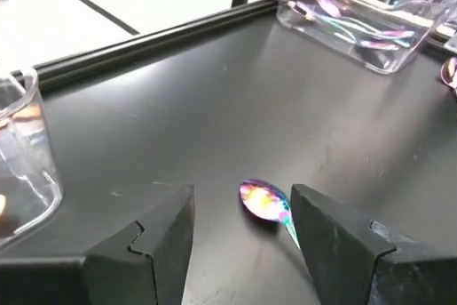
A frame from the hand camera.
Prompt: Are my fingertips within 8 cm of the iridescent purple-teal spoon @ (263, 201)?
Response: No

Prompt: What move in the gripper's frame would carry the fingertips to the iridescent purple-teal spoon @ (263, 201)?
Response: Right 2.8 cm / down 7.1 cm / forward 11.8 cm

